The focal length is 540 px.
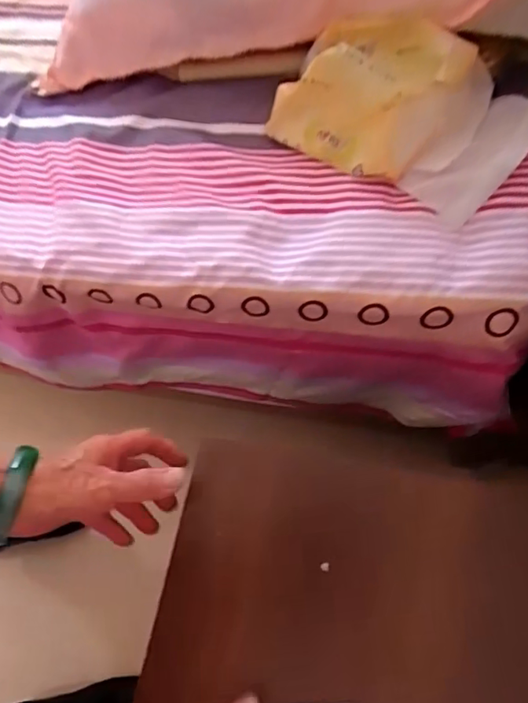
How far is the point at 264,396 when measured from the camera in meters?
0.582

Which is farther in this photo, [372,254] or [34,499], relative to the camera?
[372,254]

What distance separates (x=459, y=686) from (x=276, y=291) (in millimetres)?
342

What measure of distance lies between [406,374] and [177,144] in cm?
26.5

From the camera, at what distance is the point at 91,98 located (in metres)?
0.494

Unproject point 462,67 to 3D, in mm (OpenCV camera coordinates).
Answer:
(134, -191, 391)

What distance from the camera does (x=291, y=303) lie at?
0.406 meters

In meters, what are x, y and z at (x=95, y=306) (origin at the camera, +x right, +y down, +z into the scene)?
(-0.143, -0.037, 0.463)

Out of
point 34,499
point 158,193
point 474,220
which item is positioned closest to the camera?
point 34,499

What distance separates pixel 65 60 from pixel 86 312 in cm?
23.4

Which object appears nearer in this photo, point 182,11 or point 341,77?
point 341,77

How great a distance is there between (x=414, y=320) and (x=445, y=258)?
47mm

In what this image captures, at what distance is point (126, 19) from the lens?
20.00 inches

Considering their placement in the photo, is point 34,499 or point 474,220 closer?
point 34,499

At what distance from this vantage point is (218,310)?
0.432m

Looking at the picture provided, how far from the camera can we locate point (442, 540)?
421mm

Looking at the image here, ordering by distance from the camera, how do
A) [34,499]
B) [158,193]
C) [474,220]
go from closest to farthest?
[34,499]
[474,220]
[158,193]

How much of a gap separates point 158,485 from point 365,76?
315 millimetres

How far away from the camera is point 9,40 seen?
0.564m

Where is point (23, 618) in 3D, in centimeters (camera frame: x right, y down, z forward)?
(-44.0, 49.0, 93.7)

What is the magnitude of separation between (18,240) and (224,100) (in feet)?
0.686

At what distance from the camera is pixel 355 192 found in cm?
41.8

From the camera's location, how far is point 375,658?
0.423 m
